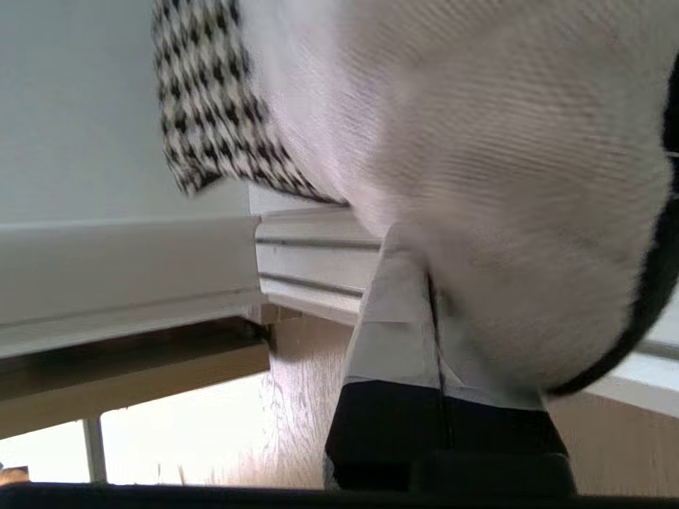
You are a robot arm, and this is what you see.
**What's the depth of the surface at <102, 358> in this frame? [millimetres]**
616 millimetres

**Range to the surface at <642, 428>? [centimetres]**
25.9 centimetres

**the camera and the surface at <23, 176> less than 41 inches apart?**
Yes

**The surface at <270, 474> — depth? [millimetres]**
781 millimetres

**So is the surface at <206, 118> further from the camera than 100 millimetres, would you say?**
Yes

